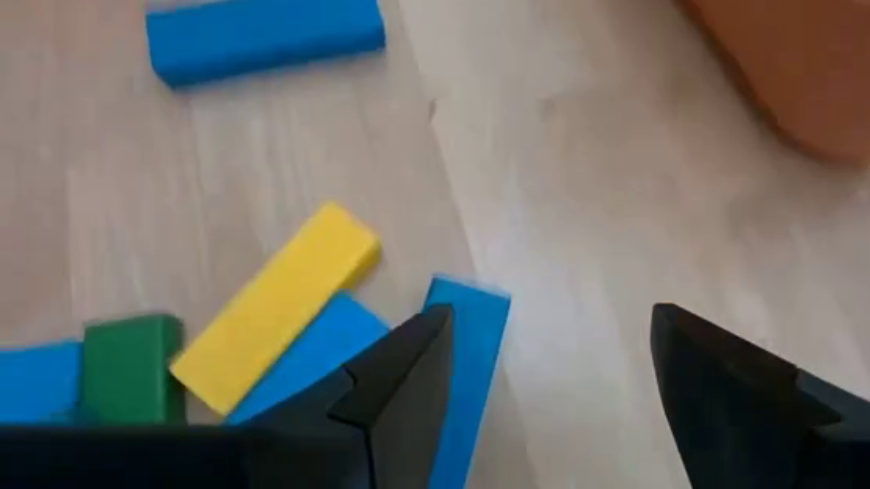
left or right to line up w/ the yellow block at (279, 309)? left
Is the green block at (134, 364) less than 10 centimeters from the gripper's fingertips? No.
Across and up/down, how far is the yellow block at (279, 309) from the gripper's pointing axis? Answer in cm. 8.6 left, 2.7 down
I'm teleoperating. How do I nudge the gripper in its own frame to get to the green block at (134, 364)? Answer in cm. 12.8 left, 3.8 down, 3.8 forward
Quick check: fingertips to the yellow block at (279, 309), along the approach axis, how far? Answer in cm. 5.3
